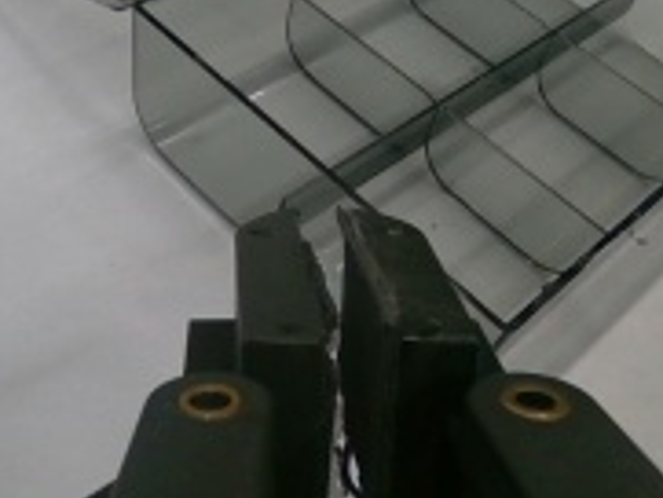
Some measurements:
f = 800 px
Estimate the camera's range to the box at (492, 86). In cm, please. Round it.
25
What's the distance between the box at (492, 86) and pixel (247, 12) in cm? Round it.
8
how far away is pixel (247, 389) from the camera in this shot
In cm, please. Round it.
7
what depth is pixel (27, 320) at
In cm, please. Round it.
19
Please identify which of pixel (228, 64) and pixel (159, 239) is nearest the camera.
pixel (159, 239)
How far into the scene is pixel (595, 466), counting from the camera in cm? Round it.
7
